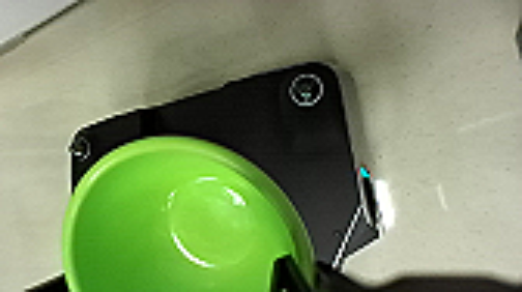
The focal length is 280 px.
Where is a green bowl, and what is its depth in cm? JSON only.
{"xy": [184, 225], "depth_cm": 17.8}
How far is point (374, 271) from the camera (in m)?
0.694
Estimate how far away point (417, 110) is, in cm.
65.6
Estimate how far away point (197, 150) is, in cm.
15.6
